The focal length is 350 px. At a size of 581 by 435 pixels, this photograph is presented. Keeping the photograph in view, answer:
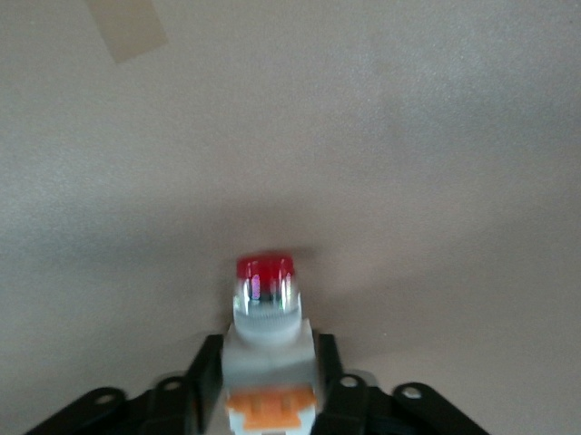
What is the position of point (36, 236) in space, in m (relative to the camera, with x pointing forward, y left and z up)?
(0.149, 0.110, -0.007)

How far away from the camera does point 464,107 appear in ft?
0.483

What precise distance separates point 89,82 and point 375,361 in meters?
0.174

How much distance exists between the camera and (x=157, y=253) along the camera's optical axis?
0.153m

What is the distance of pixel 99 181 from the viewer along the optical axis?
0.480 ft

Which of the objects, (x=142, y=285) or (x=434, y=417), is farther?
(x=142, y=285)

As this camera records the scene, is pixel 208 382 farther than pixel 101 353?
No

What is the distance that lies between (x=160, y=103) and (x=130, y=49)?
0.023 meters

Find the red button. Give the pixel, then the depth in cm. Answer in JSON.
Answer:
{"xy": [265, 309], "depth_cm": 13.9}

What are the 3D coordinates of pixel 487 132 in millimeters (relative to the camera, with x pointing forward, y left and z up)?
(150, -83, 38)

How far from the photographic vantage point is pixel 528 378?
171mm

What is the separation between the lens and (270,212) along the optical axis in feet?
0.497

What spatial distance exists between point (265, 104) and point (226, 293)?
8.3 cm

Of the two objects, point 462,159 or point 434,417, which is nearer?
point 434,417

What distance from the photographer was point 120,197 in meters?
0.148

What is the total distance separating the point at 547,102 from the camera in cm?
14.9

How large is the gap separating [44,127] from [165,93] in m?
0.052

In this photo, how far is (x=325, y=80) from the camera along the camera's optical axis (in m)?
0.143
